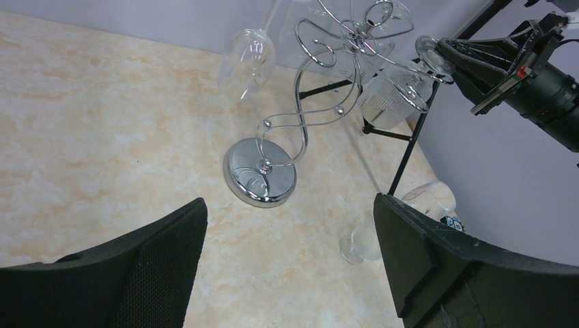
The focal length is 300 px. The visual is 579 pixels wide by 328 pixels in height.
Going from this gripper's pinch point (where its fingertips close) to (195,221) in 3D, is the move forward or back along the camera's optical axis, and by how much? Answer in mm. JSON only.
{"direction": "back", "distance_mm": 23}

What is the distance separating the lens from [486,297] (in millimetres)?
66

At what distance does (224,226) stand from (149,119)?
0.779 feet

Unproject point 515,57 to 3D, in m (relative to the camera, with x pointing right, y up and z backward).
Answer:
(0.253, 0.122, -0.334)

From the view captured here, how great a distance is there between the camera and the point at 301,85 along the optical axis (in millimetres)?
798

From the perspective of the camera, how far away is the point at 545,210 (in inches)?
27.75

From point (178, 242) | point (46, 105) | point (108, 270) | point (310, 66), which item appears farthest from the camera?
point (310, 66)

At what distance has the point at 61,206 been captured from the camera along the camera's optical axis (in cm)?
39.9

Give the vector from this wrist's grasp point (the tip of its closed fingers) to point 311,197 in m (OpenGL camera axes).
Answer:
(0.036, -0.050, -0.459)

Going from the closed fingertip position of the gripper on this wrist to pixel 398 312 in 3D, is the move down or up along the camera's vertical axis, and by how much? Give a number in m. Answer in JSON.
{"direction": "down", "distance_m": 0.041}

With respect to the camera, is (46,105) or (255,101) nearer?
(46,105)

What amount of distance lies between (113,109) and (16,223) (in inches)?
8.74

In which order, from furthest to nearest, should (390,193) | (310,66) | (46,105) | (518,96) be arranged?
(310,66) > (390,193) > (46,105) > (518,96)

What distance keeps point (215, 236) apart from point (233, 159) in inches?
5.63

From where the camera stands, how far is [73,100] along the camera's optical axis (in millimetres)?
484

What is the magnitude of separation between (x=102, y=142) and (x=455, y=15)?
0.920 meters

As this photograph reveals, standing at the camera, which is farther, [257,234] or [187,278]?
[257,234]

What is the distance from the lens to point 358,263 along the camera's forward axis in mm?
573

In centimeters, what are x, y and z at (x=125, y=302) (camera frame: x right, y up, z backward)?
(-4.2, -3.4, -7.3)

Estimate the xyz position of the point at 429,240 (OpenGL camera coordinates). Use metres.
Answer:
(0.042, -0.024, -0.092)

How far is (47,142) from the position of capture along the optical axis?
1.415 feet

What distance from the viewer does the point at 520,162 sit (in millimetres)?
749

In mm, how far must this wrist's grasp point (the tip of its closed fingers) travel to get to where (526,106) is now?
339

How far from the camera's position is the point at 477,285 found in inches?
2.72

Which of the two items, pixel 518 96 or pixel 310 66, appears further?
pixel 310 66

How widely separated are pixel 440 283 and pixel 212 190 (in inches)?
18.40

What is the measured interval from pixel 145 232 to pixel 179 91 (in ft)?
1.830
